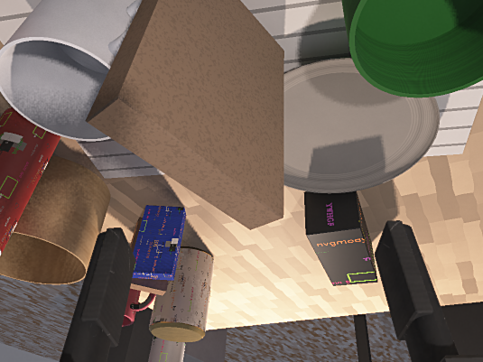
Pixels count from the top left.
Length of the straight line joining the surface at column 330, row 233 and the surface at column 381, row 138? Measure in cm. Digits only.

10.9

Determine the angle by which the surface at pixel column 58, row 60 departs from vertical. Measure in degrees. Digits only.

1

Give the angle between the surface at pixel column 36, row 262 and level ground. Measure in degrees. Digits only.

89

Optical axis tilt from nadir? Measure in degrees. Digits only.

53

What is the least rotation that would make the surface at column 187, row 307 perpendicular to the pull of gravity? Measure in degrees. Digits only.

90

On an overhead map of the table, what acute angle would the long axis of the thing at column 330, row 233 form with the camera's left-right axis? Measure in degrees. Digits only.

68

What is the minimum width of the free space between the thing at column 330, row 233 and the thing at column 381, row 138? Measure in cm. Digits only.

0.7

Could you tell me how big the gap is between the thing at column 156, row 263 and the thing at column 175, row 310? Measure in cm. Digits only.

8.2

